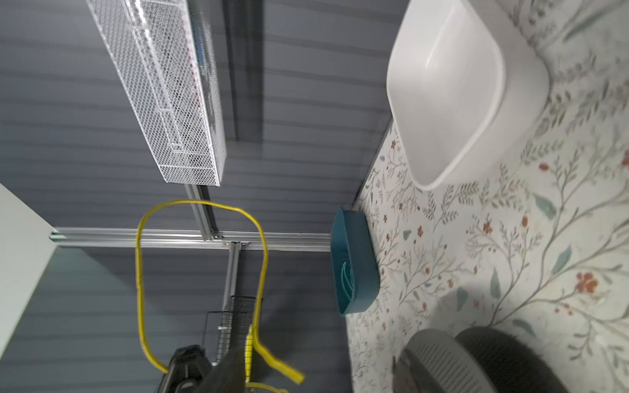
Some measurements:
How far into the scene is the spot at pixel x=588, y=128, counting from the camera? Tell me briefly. The spot at pixel x=588, y=128 has a depth from the camera of 21cm.
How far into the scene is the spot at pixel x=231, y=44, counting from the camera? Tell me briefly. The spot at pixel x=231, y=44 has a depth from the camera of 49cm.
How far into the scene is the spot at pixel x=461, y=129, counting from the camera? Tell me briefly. The spot at pixel x=461, y=129 has a depth from the camera of 36cm.
